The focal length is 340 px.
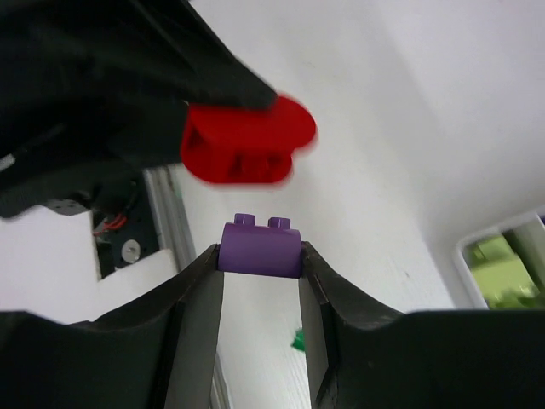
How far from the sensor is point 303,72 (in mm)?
391

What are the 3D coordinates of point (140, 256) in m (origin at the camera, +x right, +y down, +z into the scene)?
(-0.172, 0.063, 0.433)

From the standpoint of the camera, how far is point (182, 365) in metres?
0.076

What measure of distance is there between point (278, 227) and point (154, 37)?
95 mm

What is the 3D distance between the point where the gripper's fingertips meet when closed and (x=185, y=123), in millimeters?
85

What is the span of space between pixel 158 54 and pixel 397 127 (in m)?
0.263

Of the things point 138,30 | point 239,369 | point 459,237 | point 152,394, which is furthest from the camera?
point 239,369

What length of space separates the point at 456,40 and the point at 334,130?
0.145 m

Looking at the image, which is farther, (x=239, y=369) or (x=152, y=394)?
(x=239, y=369)

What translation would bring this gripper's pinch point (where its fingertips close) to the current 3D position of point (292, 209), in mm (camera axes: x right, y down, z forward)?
(25, -17, 217)

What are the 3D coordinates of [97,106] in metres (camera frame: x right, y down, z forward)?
(-0.090, -0.051, 0.170)

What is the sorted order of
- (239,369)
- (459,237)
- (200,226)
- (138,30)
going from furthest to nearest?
(200,226), (239,369), (459,237), (138,30)

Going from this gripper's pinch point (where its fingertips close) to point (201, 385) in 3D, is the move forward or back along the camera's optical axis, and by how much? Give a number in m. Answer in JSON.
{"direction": "back", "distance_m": 0.055}

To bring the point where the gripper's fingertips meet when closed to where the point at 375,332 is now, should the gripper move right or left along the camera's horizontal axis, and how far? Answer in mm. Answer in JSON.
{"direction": "right", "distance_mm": 18}

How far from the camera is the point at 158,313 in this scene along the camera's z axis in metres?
0.075

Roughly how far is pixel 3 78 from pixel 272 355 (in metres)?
0.320

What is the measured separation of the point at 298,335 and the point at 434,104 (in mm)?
264

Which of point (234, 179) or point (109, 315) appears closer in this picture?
point (109, 315)

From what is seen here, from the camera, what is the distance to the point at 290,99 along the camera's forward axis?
16.6cm

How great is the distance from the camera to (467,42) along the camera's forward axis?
1.061 ft

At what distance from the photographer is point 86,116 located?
0.544ft

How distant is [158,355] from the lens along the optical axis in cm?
6.2

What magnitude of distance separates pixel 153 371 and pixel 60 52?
10.5 cm

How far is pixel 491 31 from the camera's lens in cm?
31.6

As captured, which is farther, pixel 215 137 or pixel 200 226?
pixel 200 226

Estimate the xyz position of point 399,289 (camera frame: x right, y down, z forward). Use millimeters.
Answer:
(116, 76, 309)

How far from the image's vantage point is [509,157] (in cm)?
29.2
